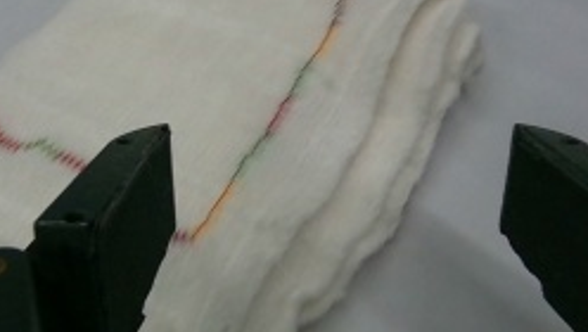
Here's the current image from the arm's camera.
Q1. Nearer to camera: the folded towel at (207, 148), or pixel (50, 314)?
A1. Pixel (50, 314).

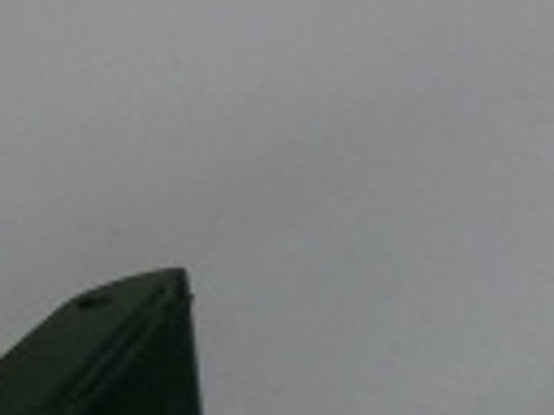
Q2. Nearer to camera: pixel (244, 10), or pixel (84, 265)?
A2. Pixel (84, 265).

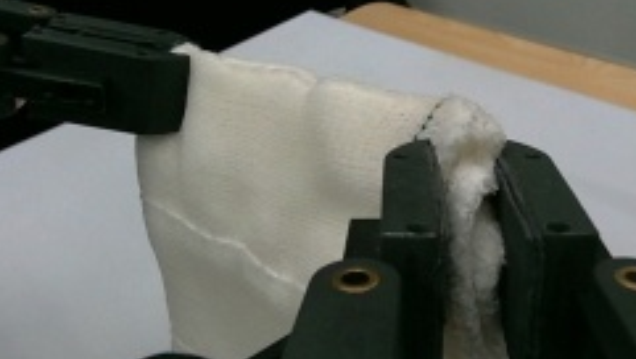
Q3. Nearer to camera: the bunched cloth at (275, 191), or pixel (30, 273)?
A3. The bunched cloth at (275, 191).

